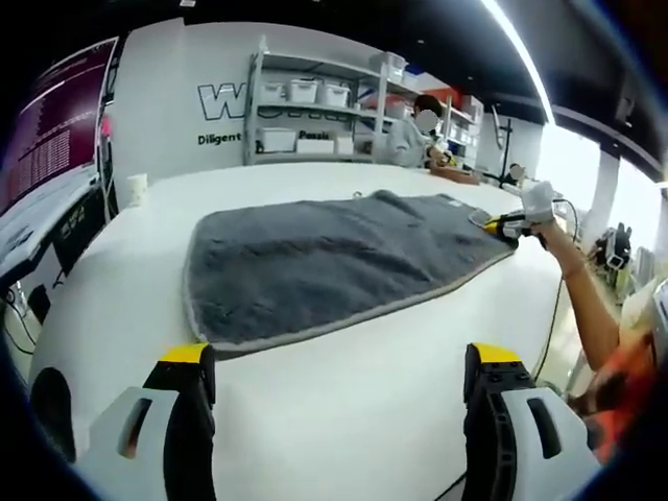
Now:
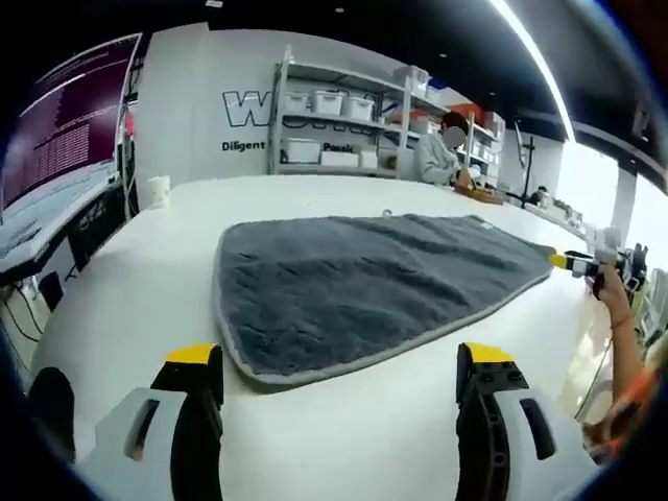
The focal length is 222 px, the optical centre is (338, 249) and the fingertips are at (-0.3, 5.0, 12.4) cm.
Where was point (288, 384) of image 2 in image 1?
[239, 351]
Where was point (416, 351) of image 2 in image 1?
[367, 324]
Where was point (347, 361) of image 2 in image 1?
[294, 331]
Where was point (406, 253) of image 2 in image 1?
[370, 231]
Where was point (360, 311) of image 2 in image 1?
[317, 287]
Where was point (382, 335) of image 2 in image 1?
[333, 308]
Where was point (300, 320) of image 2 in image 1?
[257, 295]
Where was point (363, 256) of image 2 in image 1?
[326, 236]
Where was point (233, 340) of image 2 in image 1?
[195, 315]
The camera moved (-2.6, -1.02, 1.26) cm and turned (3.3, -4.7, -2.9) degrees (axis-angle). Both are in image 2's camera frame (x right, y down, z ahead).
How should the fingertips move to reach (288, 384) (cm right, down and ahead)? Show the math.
Match in image 1: (239, 351)
Lens distortion: too large to triangulate
Depth ≈ 13.0 cm
Right of the camera ≈ -3.4 cm
Down from the camera ≈ 9.3 cm
Offset = (right, down, depth) − fingertips = (-3.4, 9.3, 13.0) − (-0.3, 5.0, 12.4) = (-3.1, 4.3, 0.6) cm
Would the fingertips close on that exact spot? no
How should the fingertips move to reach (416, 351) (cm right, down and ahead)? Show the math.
Match in image 1: (367, 324)
Lens distortion: too large to triangulate
Depth ≈ 16.5 cm
Right of the camera ≈ 6.6 cm
Down from the camera ≈ 8.6 cm
Offset = (right, down, depth) − fingertips = (6.6, 8.6, 16.5) − (-0.3, 5.0, 12.4) = (6.9, 3.6, 4.1) cm
Would the fingertips close on that exact spot? no
